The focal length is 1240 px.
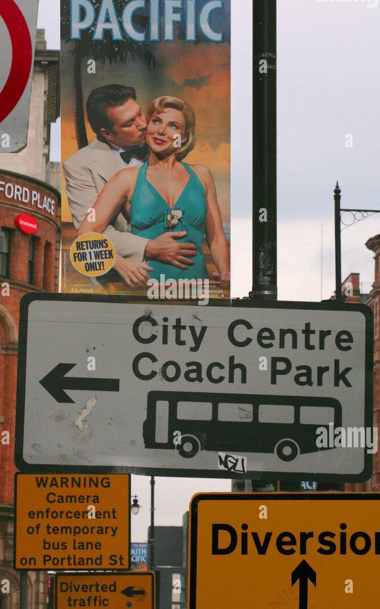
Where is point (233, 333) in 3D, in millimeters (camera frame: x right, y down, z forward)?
(161, 108, 4614)

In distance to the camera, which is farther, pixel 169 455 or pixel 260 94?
pixel 260 94

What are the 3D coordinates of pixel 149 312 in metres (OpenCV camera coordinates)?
(-0.15, 0.03, 4.62)

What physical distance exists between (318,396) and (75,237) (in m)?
16.9

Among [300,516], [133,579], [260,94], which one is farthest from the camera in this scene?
[133,579]

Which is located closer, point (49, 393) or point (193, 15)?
point (49, 393)

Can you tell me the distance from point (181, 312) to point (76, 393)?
0.50 meters

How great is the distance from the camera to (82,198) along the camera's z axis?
68.5ft

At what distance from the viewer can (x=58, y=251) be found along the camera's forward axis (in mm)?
54378

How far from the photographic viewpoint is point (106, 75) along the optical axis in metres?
21.5

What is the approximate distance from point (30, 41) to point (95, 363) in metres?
1.20

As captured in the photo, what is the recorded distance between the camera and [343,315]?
15.2ft

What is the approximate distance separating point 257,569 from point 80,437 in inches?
31.1

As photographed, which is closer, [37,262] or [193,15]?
[193,15]

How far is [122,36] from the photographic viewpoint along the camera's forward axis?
21536mm

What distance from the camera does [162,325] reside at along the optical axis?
15.2 ft

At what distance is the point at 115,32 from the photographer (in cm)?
2135

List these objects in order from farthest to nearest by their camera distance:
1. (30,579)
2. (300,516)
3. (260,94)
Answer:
(30,579)
(260,94)
(300,516)

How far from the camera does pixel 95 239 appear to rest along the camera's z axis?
21.5m

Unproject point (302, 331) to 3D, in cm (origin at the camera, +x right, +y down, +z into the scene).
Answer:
(42, 10, 462)

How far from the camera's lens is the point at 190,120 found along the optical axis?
72.3 feet

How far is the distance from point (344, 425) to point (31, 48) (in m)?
1.74

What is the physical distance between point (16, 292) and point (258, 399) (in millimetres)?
46579
